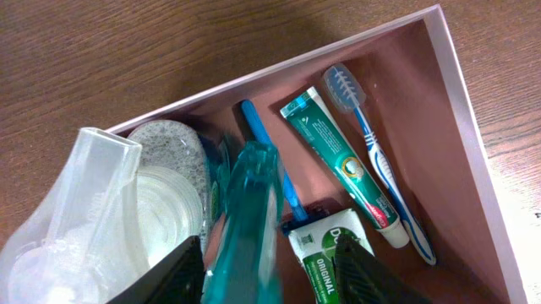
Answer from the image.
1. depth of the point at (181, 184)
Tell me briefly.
Roughly 12.9 cm.
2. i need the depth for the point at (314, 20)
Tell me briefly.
Around 22.7 cm.
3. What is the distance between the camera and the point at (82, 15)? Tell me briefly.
Close to 22.3 cm.
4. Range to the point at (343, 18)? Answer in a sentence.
It's roughly 22.7 cm from the lens.
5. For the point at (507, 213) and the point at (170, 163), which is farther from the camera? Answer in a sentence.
The point at (507, 213) is the farther one.
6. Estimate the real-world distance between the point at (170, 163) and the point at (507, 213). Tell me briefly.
Straight line: 28.8 cm.
